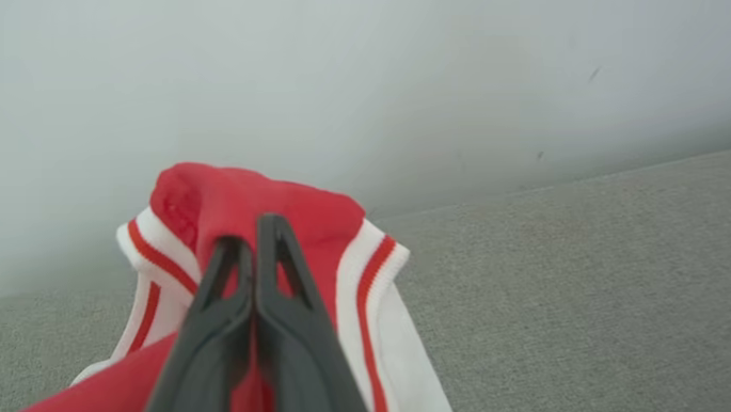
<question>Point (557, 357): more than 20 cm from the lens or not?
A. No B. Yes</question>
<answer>B</answer>
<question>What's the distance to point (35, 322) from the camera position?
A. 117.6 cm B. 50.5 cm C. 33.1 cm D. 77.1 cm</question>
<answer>C</answer>
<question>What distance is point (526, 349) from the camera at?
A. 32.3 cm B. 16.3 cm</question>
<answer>A</answer>
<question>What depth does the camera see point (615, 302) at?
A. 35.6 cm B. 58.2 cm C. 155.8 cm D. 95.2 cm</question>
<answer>A</answer>
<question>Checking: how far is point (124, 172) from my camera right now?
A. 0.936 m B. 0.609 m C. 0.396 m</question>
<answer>C</answer>
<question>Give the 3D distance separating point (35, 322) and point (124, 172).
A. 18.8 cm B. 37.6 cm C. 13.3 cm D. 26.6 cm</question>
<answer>C</answer>
